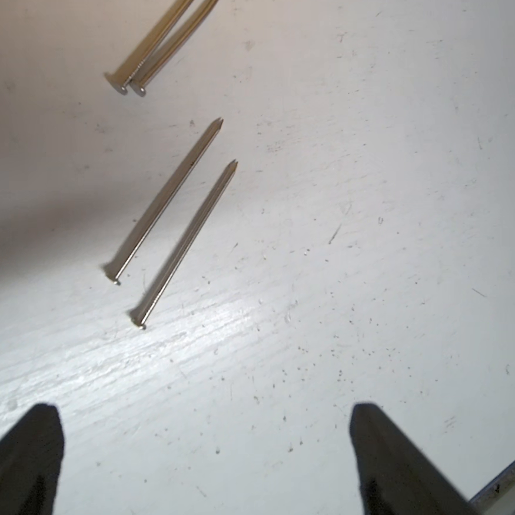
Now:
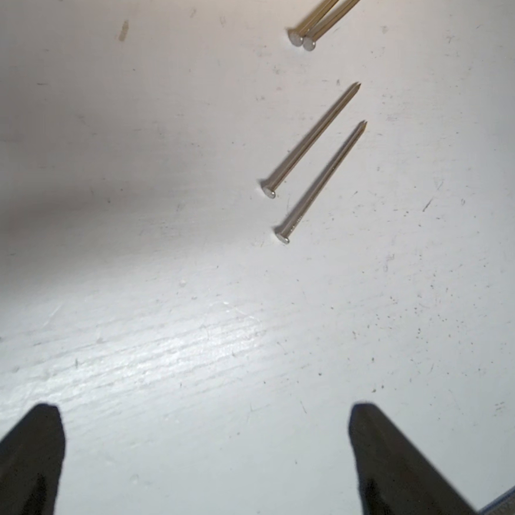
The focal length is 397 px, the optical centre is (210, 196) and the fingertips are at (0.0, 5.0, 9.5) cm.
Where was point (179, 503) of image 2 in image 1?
out of view
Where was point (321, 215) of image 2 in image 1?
[192, 282]
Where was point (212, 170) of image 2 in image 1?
[29, 268]
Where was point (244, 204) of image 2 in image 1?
[85, 294]
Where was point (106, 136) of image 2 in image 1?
out of view
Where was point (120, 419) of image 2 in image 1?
out of view
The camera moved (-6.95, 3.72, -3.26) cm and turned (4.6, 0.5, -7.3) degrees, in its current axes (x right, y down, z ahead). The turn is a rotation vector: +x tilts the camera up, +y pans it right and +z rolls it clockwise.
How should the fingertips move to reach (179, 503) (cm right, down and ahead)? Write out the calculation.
Same point in image 1: out of view, so can't triangulate
Depth ≈ 17.5 cm
Right of the camera ≈ -1.3 cm
Down from the camera ≈ 12.7 cm
From the fingertips = (right, down, depth) − fingertips = (-1.3, 12.7, 17.5) − (0.0, 5.0, 9.5) = (-1.3, 7.7, 8.0) cm
If I closed now, would that point be between the fingertips? no
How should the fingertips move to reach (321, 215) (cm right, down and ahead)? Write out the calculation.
Same point in image 1: (192, 282)
Lens distortion: small
Corrected for the turn = (192, 282) rotated by (-4.6, -0.5, 7.3) degrees = (175, 313)
Shift in x = 175 − 321 = -146 px
Pixels from centre = 175 − 210 = -35 px
Depth = (focal length × move right − pixels from centre × move ahead) / shift = (397 × (-6.95) − (-35) × (-3.26)) / (-146) = (-2759.15 − 114.1) / (-146) = -2873.25 / (-146) = 19.7 cm
Right of the camera = (x − centre x) × depth / focal length = (321 − 210) × 19.7 / 397 = 5.5 cm
Down from the camera = (y − centre y) × depth / focal length = (215 − 196) × 19.7 / 397 = 0.9 cm
From the fingertips = (right, down, depth) − fingertips = (5.5, 0.9, 19.7) − (0.0, 5.0, 9.5) = (5.5, -4.1, 10.2) cm
If I closed now, would that point be between the fingertips? no
